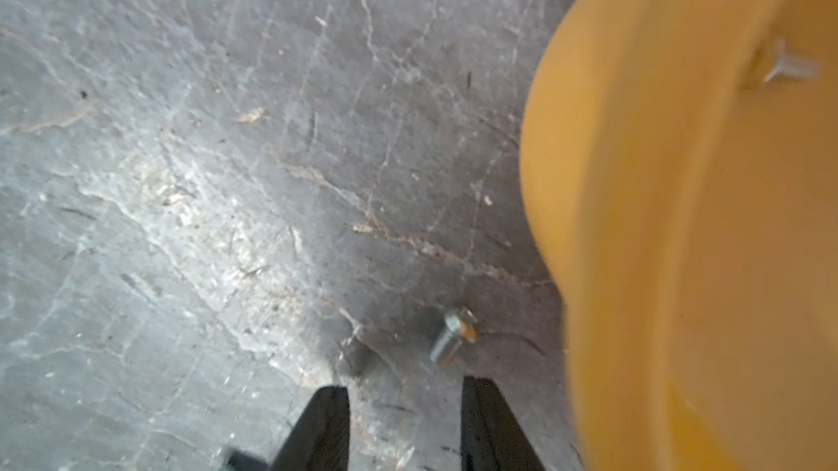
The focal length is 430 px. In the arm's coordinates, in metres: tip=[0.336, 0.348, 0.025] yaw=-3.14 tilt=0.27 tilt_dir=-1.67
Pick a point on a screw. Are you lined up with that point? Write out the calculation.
Screw: pixel (459, 331)
Going straight down, the gripper lands at: (407, 383)
Offset right in the image ≈ 0.012 m
Offset up in the image ≈ 0.014 m
Image right, in the arm's axes = (cos(yaw), sin(yaw)) = (cos(-3.14), sin(-3.14)) = (-1.000, -0.002)
Image up, in the arm's axes = (-sin(yaw), cos(yaw)) = (0.002, -1.000)
Move = offset right × image right + offset up × image up = 0.012 × (-1.000, -0.002) + 0.014 × (0.002, -1.000) = (-0.012, -0.014) m
New position = tip + move = (0.336, 0.348) + (-0.012, -0.014) = (0.324, 0.334) m
Length of the move = √((-0.012)² + (-0.014)²) = 0.018 m
Lined up (within 0.02 m)? 0.018 < 0.02, so yes
